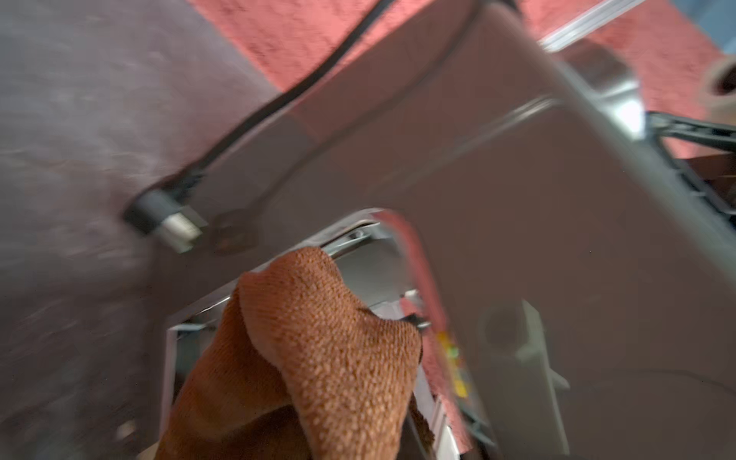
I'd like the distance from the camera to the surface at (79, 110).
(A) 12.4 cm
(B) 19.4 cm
B
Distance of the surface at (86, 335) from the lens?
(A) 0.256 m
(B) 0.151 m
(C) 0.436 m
B
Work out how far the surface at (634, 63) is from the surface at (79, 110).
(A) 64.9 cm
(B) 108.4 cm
B
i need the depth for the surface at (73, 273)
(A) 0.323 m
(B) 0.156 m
B
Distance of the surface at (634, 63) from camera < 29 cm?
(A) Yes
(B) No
B
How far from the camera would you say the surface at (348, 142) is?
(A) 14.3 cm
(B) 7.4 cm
A
